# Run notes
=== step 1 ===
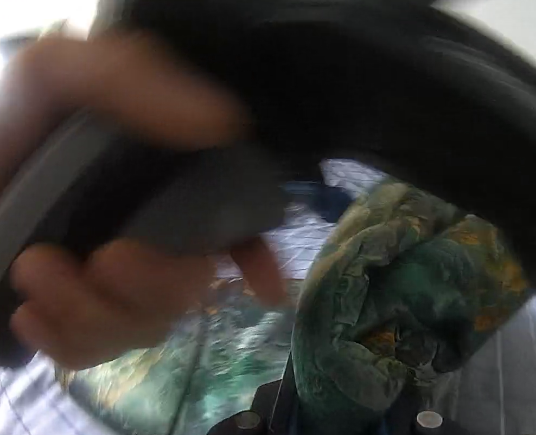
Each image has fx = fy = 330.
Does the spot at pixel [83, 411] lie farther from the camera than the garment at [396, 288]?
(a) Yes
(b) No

(a) Yes

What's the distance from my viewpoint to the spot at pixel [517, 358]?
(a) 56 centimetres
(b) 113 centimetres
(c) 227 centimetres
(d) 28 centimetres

(d) 28 centimetres

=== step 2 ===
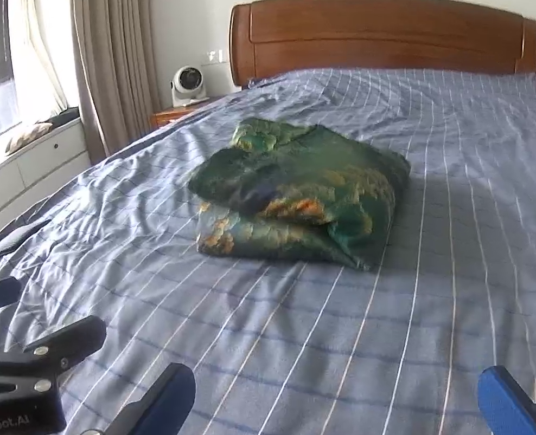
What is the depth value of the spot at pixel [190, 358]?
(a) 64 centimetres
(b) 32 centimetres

(b) 32 centimetres

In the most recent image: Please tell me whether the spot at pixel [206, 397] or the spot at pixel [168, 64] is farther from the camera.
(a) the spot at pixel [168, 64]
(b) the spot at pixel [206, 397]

(a) the spot at pixel [168, 64]

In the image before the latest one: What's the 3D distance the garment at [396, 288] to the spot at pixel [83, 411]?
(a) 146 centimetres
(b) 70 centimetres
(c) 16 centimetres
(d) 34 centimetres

(d) 34 centimetres

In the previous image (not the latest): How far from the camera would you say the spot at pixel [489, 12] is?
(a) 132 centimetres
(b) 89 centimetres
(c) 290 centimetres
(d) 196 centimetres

(a) 132 centimetres

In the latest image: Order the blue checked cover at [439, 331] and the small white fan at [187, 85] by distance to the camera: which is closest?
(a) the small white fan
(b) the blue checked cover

(b) the blue checked cover

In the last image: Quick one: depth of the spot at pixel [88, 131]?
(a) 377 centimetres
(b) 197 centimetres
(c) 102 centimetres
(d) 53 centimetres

(b) 197 centimetres

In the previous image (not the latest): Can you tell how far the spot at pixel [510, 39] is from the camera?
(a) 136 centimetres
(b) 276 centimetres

(a) 136 centimetres

